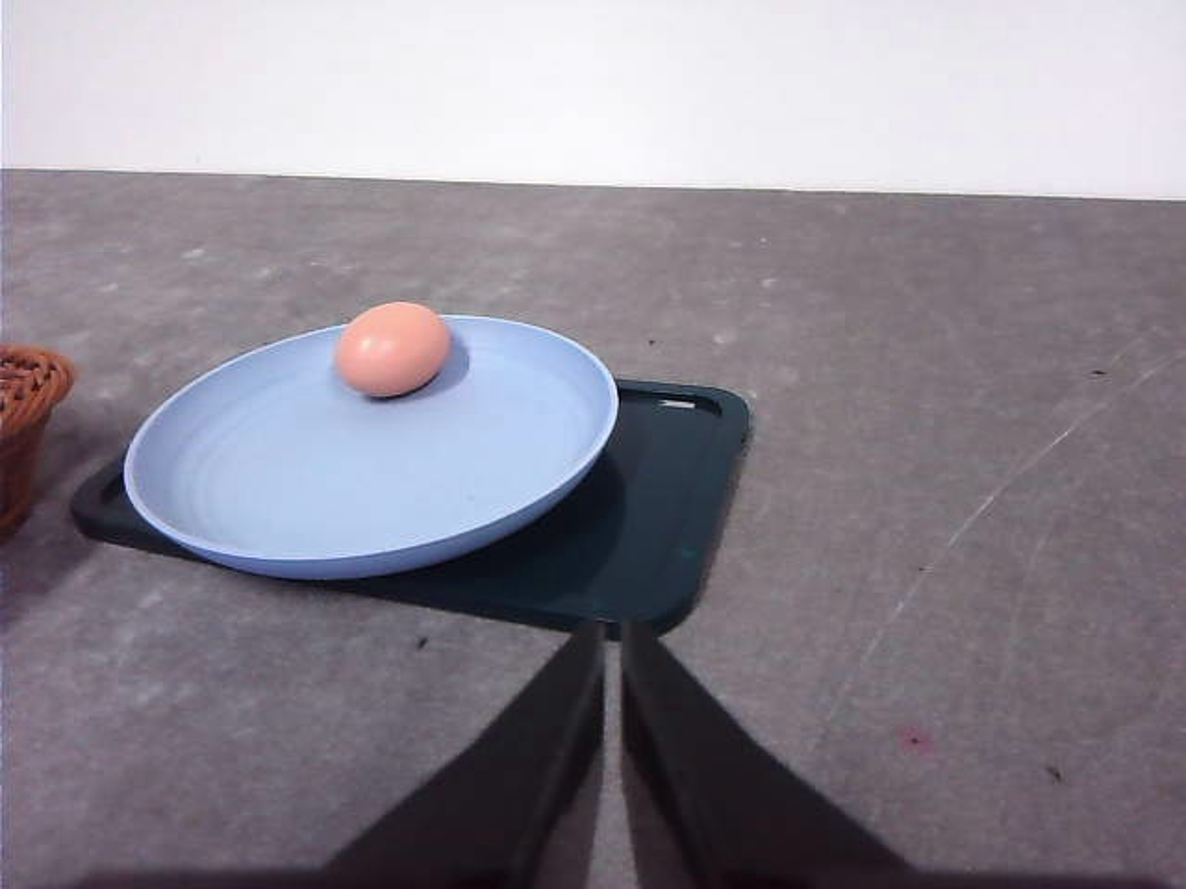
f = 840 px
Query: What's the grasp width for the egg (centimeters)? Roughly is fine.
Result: Maybe 5cm.
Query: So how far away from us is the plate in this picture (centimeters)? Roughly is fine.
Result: 35cm, roughly.
